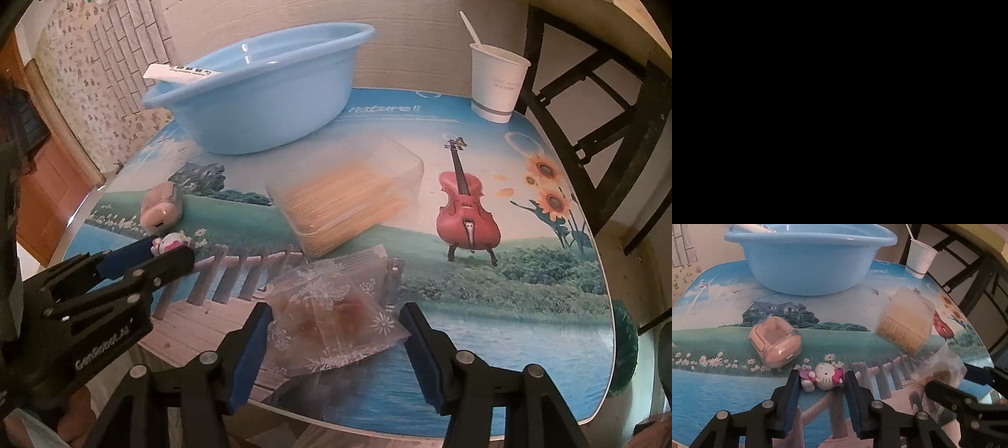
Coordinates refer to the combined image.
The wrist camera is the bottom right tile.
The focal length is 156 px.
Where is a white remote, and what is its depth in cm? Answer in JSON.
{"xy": [747, 224], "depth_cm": 15.0}
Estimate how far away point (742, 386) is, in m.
0.12
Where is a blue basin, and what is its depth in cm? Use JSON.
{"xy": [808, 262], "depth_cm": 14.4}
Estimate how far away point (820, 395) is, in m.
0.12
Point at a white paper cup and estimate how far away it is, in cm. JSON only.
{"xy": [919, 257], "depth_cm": 27.2}
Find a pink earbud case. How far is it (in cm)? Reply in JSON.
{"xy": [775, 345], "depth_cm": 11.9}
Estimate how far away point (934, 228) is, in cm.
39.9
